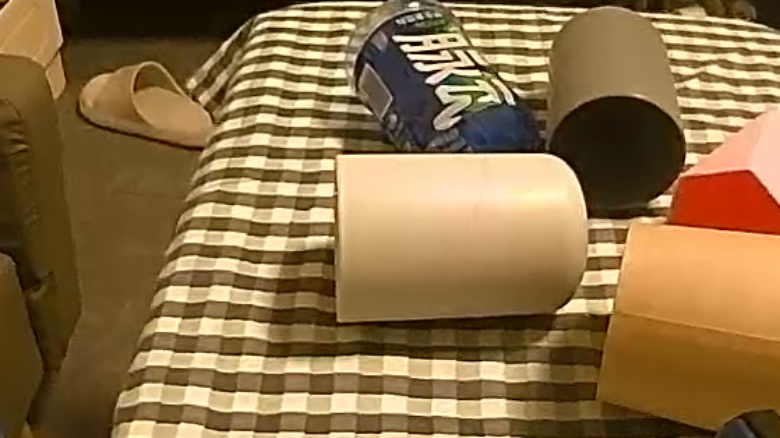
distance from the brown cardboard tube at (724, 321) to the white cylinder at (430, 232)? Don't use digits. one hundred eighteen millimetres
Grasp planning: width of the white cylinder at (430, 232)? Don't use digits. sixty-six millimetres
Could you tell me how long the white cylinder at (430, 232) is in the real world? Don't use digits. one hundred one millimetres
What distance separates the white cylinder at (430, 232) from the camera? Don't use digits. three hundred thirty-four millimetres
